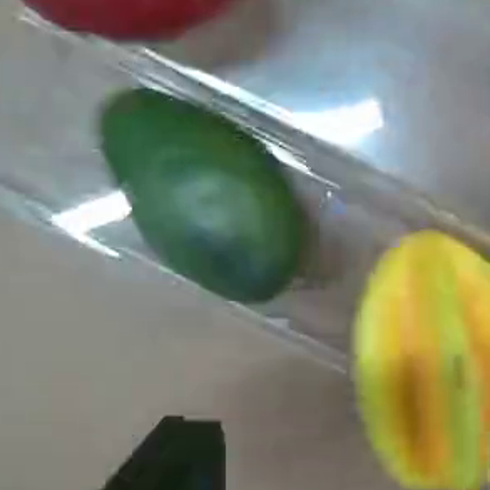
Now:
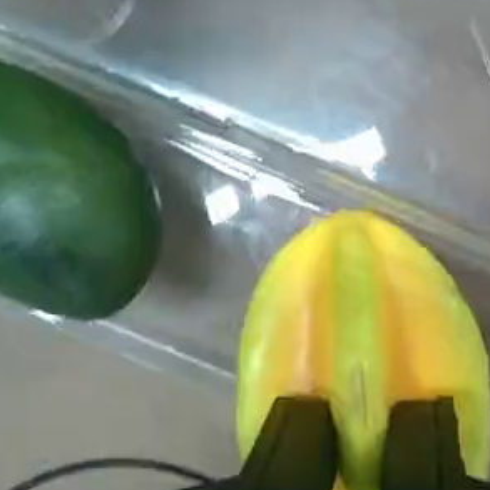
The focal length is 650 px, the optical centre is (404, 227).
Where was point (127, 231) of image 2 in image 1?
[290, 241]
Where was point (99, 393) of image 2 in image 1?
[219, 352]
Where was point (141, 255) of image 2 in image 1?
[296, 258]
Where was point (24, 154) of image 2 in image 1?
[226, 184]
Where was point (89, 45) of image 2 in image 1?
[227, 75]
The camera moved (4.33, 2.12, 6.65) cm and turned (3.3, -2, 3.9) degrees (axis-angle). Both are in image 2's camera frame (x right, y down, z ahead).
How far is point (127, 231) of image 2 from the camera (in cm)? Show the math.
Match in image 1: (290, 241)
Lens distortion: small
Without the rotation = (290, 241) rotated by (-3.3, 2, -3.9) degrees = (315, 285)
Parallax in x = 315 − 127 = 188 px
Pixels from centre = 315 − 404 = -89 px
Depth = (focal length × move right − pixels from centre × move ahead) ÷ parallax = (650 × 4.33 − (-89) × 6.65) ÷ 188 = (2814.5 − (-591.85)) ÷ 188 = 3406.35 ÷ 188 = 18.1 cm
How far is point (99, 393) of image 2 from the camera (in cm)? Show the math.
Match in image 1: (219, 352)
Lens distortion: small
Without the rotation = (219, 352) rotated by (-3.3, 2, -3.9) degrees = (251, 402)
Parallax in x = 251 − 99 = 152 px
Pixels from centre = 251 − 404 = -153 px
Depth = (focal length × move right − pixels from centre × move ahead) ÷ parallax = (650 × 4.33 − (-153) × 6.65) ÷ 152 = (2814.5 − (-1017.45)) ÷ 152 = 3831.95 ÷ 152 = 25.2 cm
